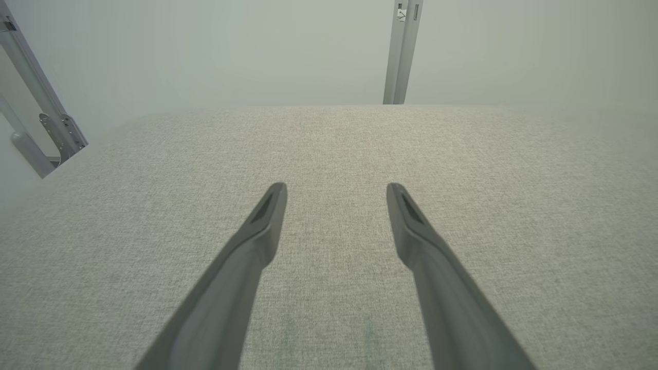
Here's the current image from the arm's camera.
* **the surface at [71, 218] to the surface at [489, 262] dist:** 36.8 centimetres
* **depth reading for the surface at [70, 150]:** 78.2 centimetres
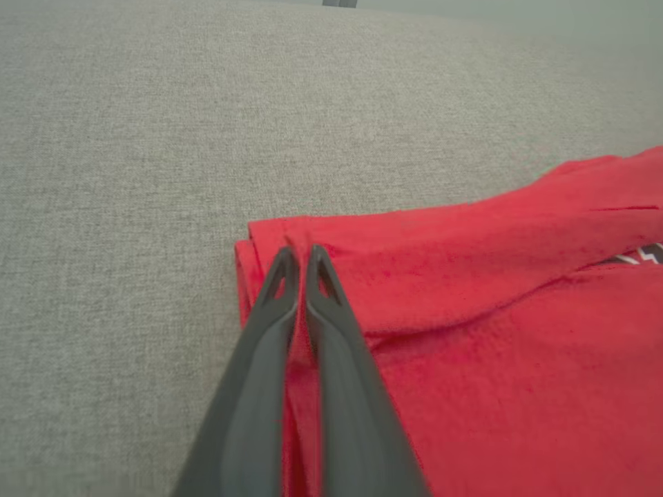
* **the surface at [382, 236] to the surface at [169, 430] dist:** 10.3 centimetres
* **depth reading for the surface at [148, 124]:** 16.7 centimetres
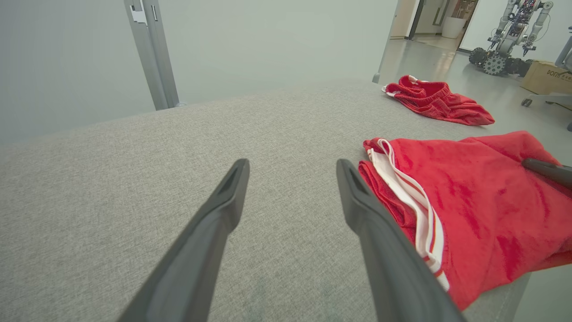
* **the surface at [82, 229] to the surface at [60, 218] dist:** 2.9 centimetres
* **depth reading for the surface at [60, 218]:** 17.7 centimetres
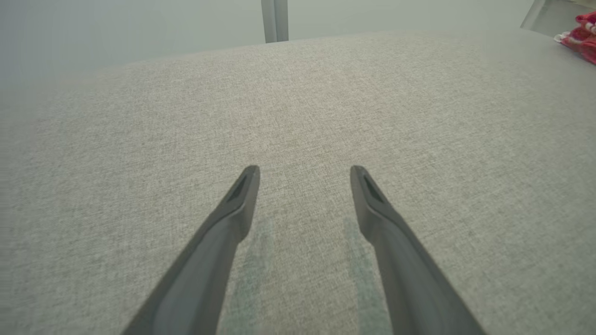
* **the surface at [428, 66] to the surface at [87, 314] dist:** 34.3 centimetres
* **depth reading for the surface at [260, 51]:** 30.3 centimetres
